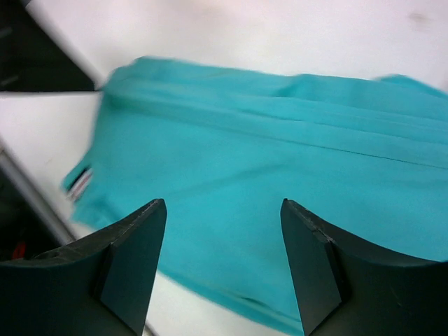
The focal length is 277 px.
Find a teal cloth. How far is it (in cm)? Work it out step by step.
Pixel: (266, 161)
Opposite edges: (248, 317), (265, 74)
Apparent span = √((265 − 248)² + (317 − 74)²) = 244 px
Real span ≈ 25.3 cm
Depth = focal length × real span ÷ apparent span = 277 × 25.3 ÷ 244 = 28.7 cm
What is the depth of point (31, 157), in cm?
38.2
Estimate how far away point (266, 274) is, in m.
0.266
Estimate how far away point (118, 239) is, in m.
0.089
